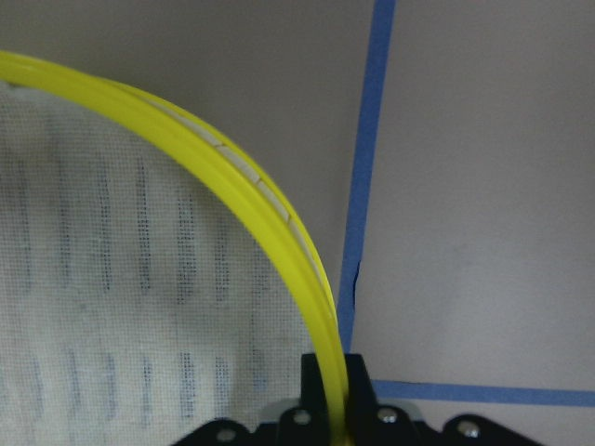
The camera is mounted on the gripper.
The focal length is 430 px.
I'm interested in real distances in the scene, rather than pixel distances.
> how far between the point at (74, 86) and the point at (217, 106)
Around 0.090 meters
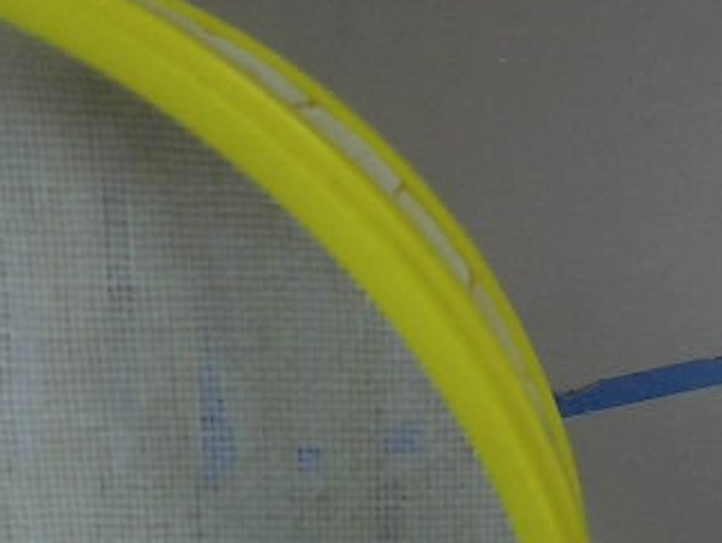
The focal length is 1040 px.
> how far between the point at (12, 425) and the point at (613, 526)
Around 0.224 meters
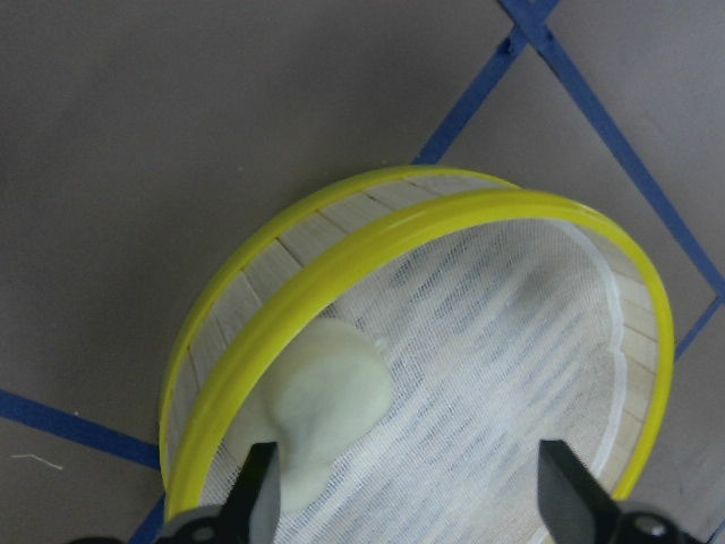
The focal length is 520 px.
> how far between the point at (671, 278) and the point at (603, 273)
Around 0.116 meters
